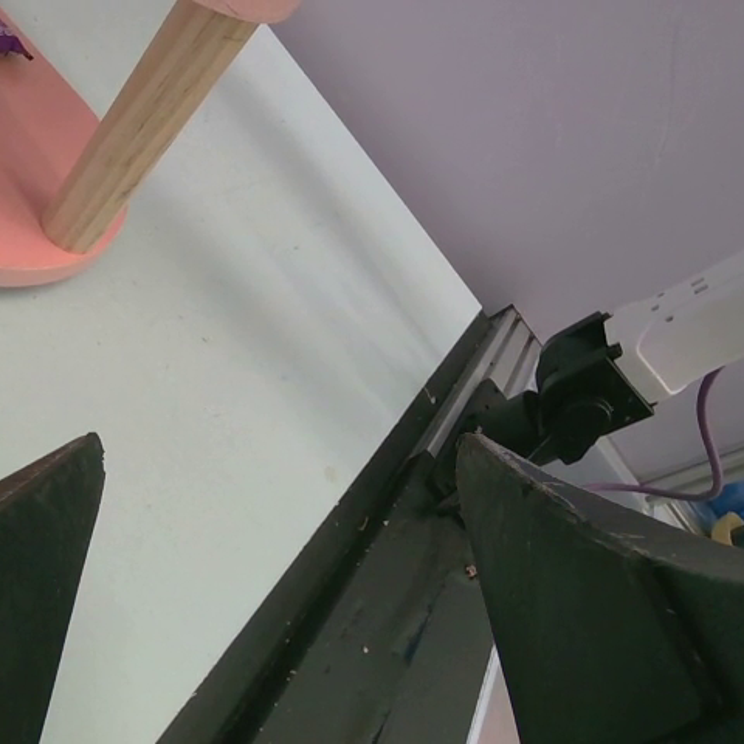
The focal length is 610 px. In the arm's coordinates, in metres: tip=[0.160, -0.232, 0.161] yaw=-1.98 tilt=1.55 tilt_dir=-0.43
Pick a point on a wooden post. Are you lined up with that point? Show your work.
Wooden post: pixel (197, 42)
Spot straight below the gripper: (37, 605)
Offset right in the picture ≈ -0.040 m, after correcting for the viewing angle (in raw pixels, the point is right of the landing spot)
Offset up in the picture ≈ 0.163 m
Picture right, in the arm's axes = (cos(yaw), sin(yaw)) = (cos(-1.98), sin(-1.98)) = (-0.398, -0.917)
Picture up, in the arm's axes = (-sin(yaw), cos(yaw)) = (0.917, -0.398)
Move = offset right × picture right + offset up × picture up = -0.040 × (-0.398, -0.917) + 0.163 × (0.917, -0.398) = (0.165, -0.028) m
Target = tip + move = (0.160, -0.232) + (0.165, -0.028) = (0.325, -0.260) m
Length of the move = √(0.165² + (-0.028)²) = 0.167 m
Lined up (within 0.02 m)? 0.167 ≥ 0.02, so no
